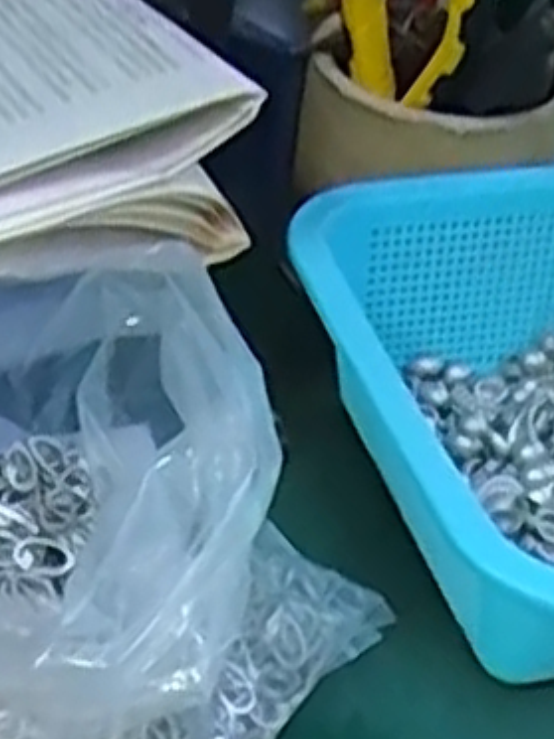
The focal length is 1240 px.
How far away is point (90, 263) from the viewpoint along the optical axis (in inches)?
13.75

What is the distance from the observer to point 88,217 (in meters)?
0.343

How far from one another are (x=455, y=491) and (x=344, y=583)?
6.9cm

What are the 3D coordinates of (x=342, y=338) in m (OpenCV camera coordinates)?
(0.019, -0.009, 0.371)

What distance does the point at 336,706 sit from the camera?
0.351 m

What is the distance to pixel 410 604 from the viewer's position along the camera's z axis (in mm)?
384

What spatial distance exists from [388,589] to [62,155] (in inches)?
6.43

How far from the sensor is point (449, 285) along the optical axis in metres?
0.455

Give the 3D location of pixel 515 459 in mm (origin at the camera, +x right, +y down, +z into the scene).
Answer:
(80, 31, 423)

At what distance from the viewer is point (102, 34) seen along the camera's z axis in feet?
1.216

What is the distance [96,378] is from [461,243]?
0.163 m

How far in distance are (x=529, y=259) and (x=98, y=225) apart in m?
0.184

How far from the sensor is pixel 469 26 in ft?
1.356

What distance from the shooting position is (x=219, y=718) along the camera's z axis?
320mm

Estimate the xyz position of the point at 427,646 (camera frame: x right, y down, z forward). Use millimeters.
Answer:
(46, 84, 373)

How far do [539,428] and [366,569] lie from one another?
0.086m

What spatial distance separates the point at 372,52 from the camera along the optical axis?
441mm
